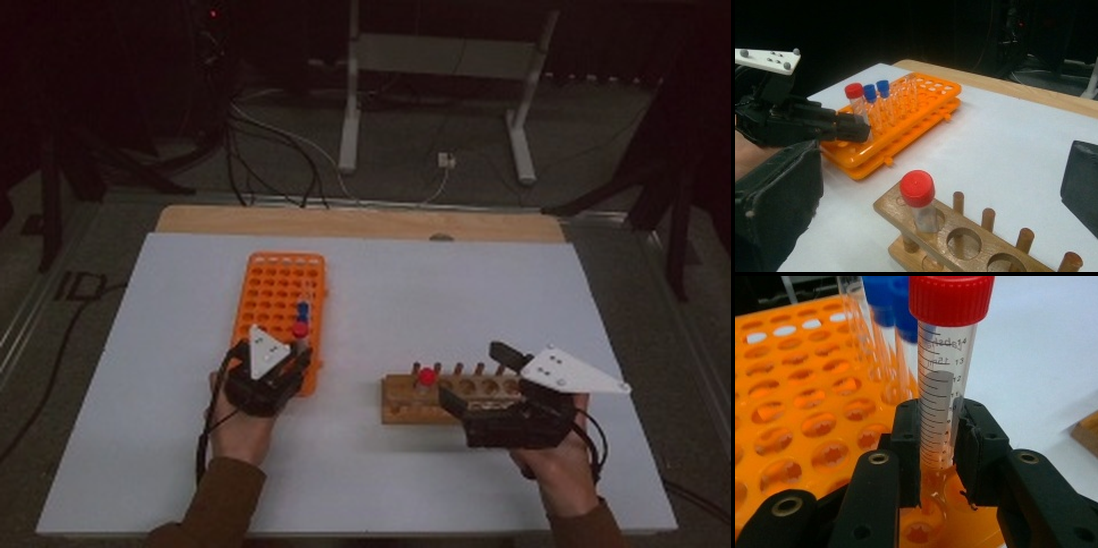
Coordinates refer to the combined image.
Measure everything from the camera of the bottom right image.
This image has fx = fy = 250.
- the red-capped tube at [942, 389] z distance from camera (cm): 7
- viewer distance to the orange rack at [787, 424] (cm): 13
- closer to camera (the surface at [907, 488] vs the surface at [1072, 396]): surface at [907, 488]
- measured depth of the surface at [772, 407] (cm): 14
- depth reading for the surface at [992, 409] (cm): 20
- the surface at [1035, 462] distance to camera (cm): 7
